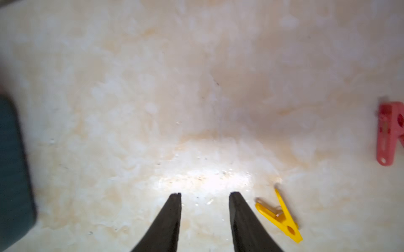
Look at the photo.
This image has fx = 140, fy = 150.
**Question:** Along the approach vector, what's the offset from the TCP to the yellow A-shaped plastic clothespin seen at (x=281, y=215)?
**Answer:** 4.1 cm.

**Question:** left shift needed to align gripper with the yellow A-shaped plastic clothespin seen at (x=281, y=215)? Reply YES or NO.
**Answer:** NO

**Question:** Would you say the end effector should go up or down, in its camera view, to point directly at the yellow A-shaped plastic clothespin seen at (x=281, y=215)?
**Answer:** Down, in the camera frame.

